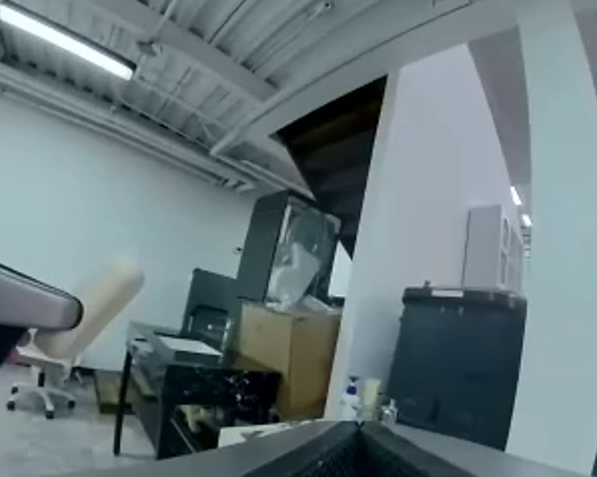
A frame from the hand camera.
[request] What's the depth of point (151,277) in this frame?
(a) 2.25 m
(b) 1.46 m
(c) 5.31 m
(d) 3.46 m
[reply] (d) 3.46 m
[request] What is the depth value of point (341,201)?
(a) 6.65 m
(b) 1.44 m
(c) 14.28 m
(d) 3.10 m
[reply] (d) 3.10 m
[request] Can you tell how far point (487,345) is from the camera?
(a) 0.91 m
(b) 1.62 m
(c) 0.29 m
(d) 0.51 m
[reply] (a) 0.91 m
